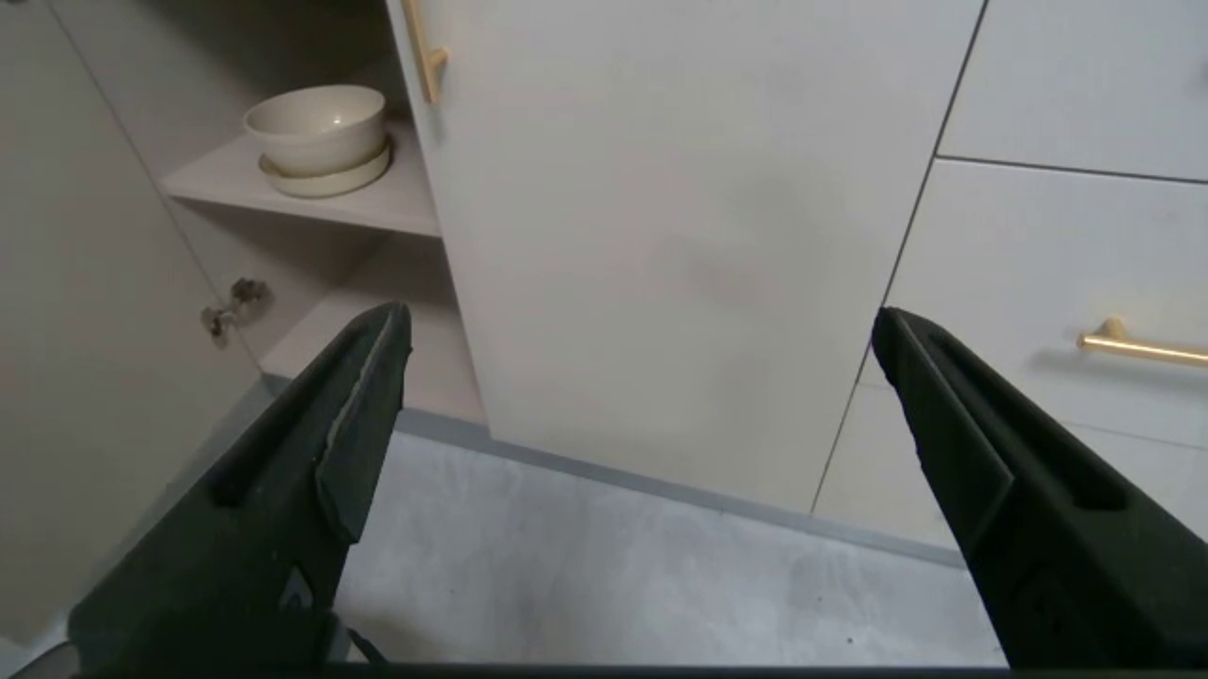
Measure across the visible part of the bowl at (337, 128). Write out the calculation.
Real size ≈ 12.3 cm
Edge pixels: (258, 141), (381, 121)
Size in pixels = √((381 - 258)² + (141 - 121)²) = 125 px
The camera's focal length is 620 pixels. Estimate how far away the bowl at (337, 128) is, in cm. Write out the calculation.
Depth = focal length · real size / size in pixels = 620 · 12.3 / 125 = 61.0 cm
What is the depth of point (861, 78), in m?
0.403
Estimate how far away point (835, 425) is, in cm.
61.3
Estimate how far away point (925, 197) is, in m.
0.442
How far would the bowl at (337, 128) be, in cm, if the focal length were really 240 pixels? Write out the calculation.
Depth = focal length · real size / size in pixels = 240 · 12.3 / 125 = 23.6 cm
